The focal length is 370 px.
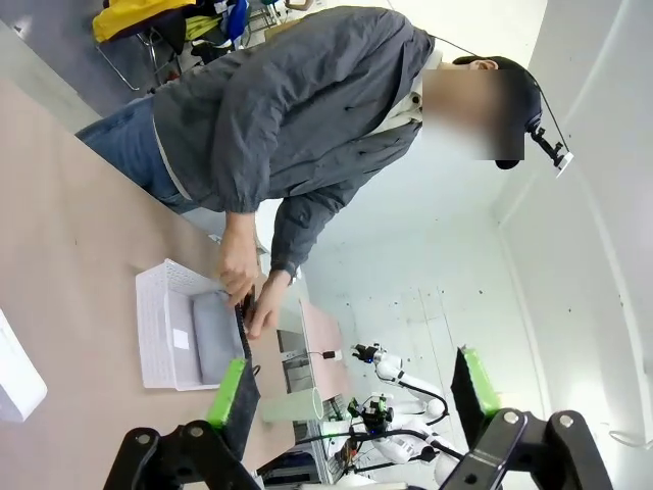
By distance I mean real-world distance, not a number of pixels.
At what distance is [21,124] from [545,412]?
142.88 inches

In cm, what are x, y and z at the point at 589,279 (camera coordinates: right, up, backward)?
(185.0, -20.1, -214.3)

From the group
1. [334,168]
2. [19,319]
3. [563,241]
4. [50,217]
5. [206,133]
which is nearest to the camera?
[19,319]

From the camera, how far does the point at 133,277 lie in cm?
57.6

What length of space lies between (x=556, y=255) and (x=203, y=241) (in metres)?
2.647

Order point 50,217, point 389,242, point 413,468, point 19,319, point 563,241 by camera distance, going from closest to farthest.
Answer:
point 19,319 → point 50,217 → point 563,241 → point 413,468 → point 389,242

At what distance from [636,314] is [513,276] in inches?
58.42

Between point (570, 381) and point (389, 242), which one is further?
point (389, 242)

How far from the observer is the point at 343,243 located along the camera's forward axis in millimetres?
3689

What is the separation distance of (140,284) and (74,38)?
194.3 centimetres

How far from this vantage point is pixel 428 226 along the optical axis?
139.97 inches

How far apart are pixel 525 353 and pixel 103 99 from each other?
3740 millimetres

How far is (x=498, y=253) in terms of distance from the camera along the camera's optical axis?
3.277 m

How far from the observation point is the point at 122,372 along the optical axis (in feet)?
1.592

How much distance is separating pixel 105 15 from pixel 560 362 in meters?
4.093

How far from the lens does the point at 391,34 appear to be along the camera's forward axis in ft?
1.991

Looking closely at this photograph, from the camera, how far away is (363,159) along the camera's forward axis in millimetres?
819

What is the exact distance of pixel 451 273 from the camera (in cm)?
332.6

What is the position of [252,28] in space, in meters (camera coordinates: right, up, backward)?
(-0.571, 1.721, -2.472)

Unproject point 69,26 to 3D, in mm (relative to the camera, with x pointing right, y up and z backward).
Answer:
(-1466, 1283, -1459)

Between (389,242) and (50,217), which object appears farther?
(389,242)

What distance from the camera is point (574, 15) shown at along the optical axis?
1.569 meters

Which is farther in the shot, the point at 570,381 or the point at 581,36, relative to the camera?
the point at 570,381
